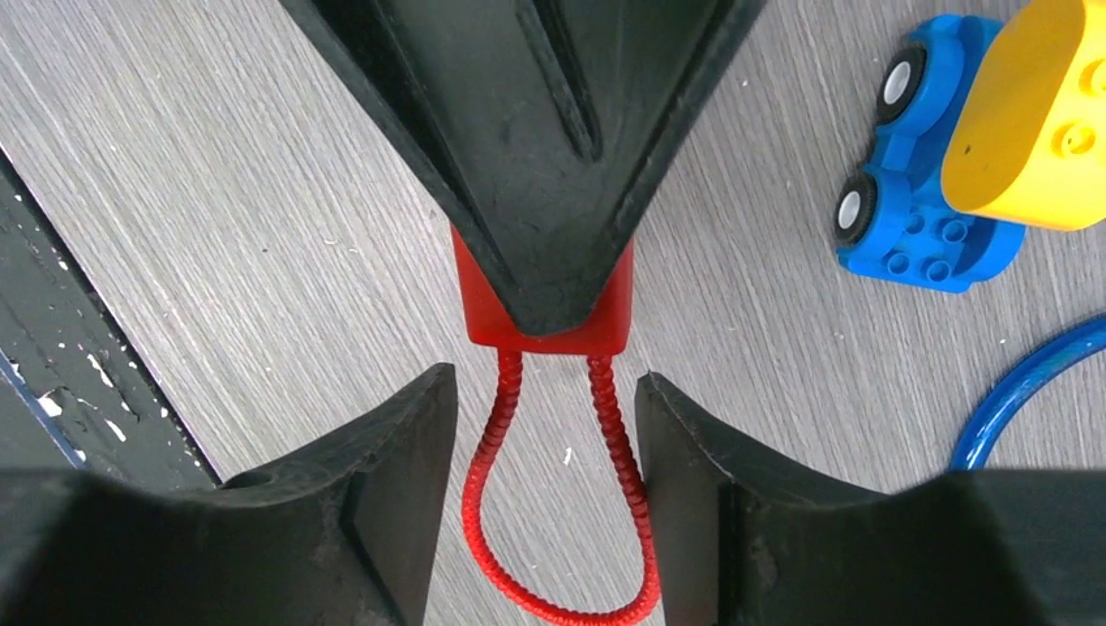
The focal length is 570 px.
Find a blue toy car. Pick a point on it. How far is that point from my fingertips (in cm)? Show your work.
Where the fingertips would meet: at (544, 378), depth ≈ 14.9 cm
Blue toy car: at (912, 241), depth ≈ 21.8 cm
Ahead = object depth - fingertip depth = 21.8 - 14.9 = 6.9 cm
Right of the fingertips ≈ 14.2 cm
Down from the fingertips ≈ -4.5 cm
Total distance = sqrt(ahead^2 + right^2 + down^2) = sqrt(6.9^2 + 14.2^2 + (-4.5)^2) = 16.4 cm
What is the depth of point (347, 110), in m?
0.233
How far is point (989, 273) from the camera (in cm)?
21.4
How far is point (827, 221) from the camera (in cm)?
23.7
